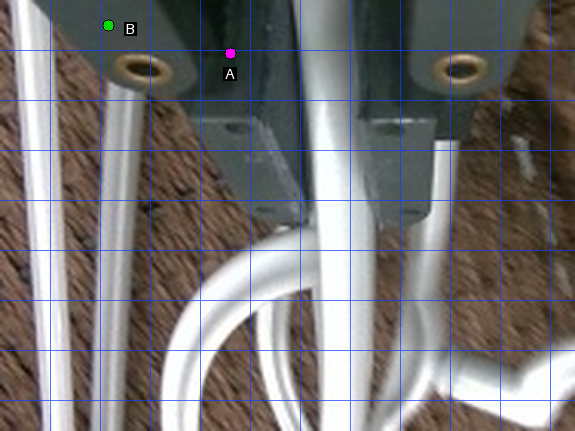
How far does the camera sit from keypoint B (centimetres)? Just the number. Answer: 6.7
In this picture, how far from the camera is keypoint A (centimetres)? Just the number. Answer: 7.9
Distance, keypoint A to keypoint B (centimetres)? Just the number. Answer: 1.6
